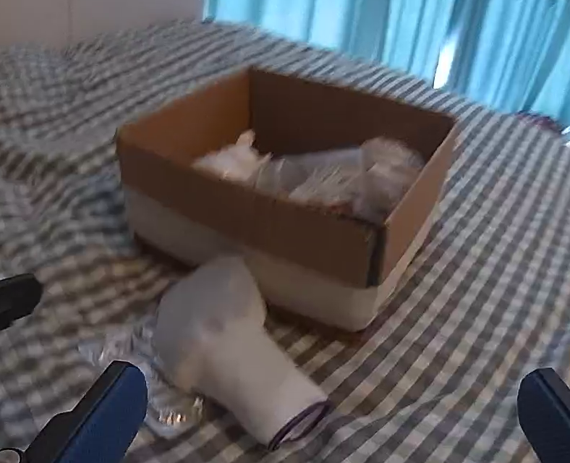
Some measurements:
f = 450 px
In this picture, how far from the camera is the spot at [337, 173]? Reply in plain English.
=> The depth is 0.346 meters.
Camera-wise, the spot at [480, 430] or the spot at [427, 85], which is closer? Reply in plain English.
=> It's the spot at [480, 430].
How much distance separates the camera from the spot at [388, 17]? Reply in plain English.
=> Estimated at 1.504 meters.
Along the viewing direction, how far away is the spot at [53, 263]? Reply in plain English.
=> About 0.324 meters from the camera.
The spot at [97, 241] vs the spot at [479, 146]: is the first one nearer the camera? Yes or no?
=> Yes.
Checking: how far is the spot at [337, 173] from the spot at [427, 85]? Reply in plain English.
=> 0.401 meters
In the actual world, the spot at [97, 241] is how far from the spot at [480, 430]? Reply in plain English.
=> 0.325 meters
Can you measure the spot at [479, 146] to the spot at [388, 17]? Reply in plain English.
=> Just about 1.218 meters.
